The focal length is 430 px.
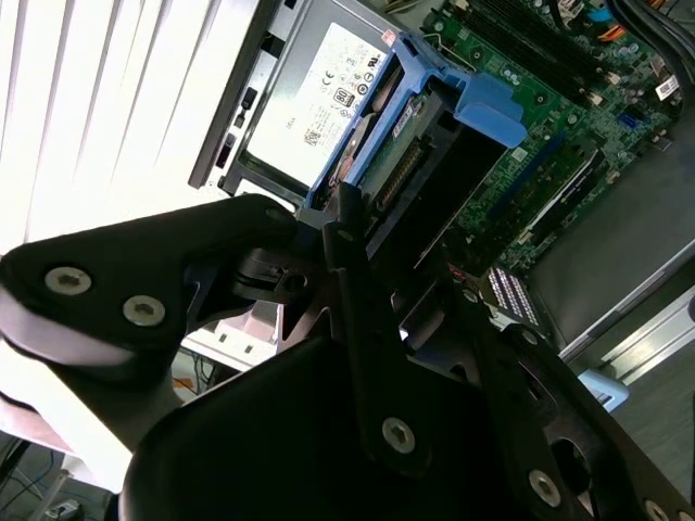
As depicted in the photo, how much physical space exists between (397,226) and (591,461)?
7.5cm

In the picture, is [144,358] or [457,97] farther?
[457,97]

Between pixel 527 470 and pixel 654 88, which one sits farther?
pixel 654 88

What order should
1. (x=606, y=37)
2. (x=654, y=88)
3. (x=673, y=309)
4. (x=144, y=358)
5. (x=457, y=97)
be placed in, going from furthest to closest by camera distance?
1. (x=673, y=309)
2. (x=654, y=88)
3. (x=606, y=37)
4. (x=457, y=97)
5. (x=144, y=358)

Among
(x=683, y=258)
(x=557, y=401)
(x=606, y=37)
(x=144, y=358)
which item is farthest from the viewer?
(x=606, y=37)

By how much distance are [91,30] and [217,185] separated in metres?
0.250

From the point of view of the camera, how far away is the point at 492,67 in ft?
1.275

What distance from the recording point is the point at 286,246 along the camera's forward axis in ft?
0.352

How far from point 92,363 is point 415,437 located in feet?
0.167

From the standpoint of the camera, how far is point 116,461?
0.063m

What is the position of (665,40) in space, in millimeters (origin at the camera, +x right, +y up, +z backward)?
(232, 158, -310)

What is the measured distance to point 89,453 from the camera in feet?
0.221

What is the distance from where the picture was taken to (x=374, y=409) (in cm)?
6.7

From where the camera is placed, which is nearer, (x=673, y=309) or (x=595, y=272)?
(x=595, y=272)

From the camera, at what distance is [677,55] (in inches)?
12.34

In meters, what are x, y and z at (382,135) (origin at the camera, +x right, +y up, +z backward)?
(0.013, 0.044, -0.154)

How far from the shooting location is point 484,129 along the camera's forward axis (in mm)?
112

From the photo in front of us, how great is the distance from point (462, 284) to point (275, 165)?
0.690ft

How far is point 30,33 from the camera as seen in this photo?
0.412 meters

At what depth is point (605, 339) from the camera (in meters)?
0.351

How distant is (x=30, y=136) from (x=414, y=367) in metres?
0.549

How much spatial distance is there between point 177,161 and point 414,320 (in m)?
0.421

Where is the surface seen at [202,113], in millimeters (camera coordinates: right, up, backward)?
(-149, 150, -444)
